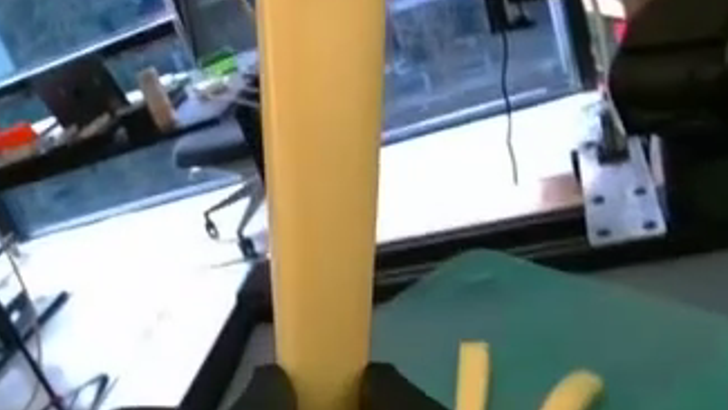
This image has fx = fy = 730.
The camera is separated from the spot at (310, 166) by 0.3 ft.
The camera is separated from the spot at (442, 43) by 10.6 ft.
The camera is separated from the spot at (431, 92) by 10.8 ft.
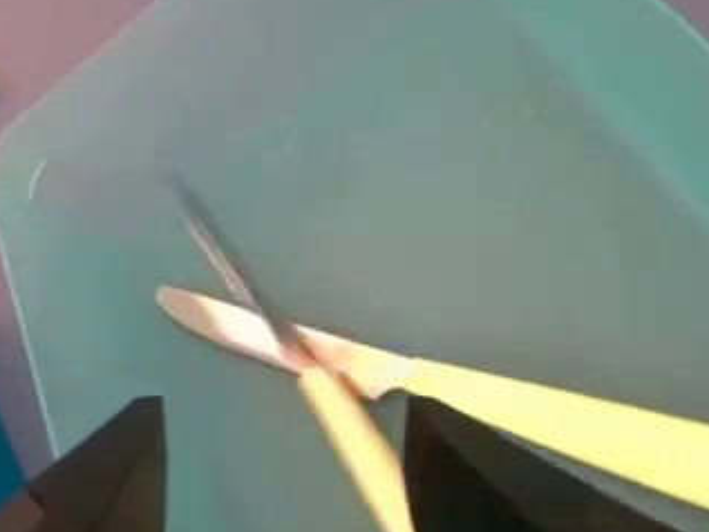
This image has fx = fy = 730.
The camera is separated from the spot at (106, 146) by 0.9 ft.
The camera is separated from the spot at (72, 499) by 0.2 ft.
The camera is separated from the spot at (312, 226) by 0.9 ft.
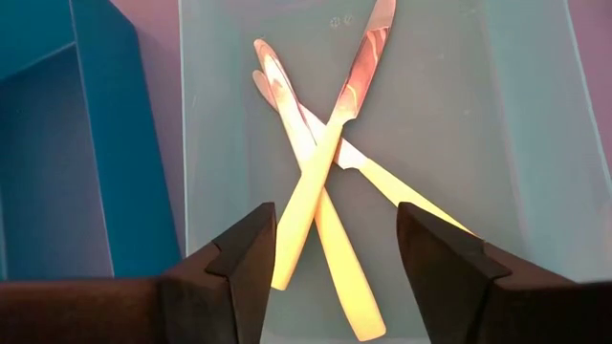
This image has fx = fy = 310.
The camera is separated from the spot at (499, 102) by 0.6 ft.
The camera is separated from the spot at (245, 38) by 0.8 ft.
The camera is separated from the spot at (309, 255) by 0.7 ft.
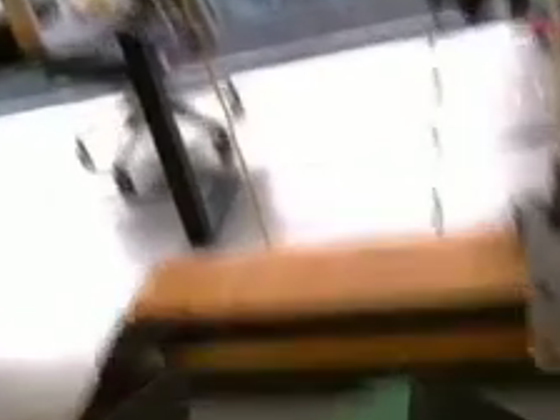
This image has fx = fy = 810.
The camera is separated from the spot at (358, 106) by 9.3 ft.
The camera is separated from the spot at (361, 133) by 8.8 ft.
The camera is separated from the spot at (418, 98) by 9.1 ft.
